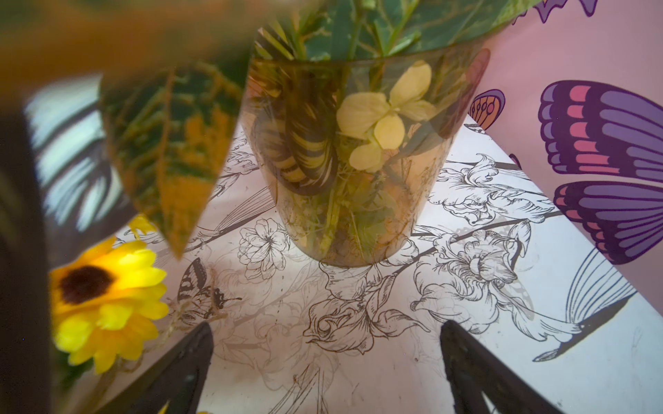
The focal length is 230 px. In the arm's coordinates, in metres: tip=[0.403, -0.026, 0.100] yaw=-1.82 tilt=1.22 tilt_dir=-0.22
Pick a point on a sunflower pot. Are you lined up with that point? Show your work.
Sunflower pot: pixel (351, 128)
Where the gripper would land, going straight down: (337, 377)
Error right in the image ~ 0.014 m
Error up in the image ~ 0.064 m
Image right, in the arm's axes = (cos(yaw), sin(yaw)) = (cos(-1.82), sin(-1.82)) = (-0.247, -0.969)
Image up, in the arm's axes = (-sin(yaw), cos(yaw)) = (0.969, -0.247)
Move = error right * image right + error up * image up = 0.014 * (-0.247, -0.969) + 0.064 * (0.969, -0.247) = (0.059, -0.029) m
Target = tip + move = (0.403, -0.026) + (0.059, -0.029) = (0.462, -0.055) m
Distance to move = sqrt(0.059**2 + (-0.029)**2) = 0.066 m
Lined up (within 0.02 m)? 0.066 >= 0.02, so no
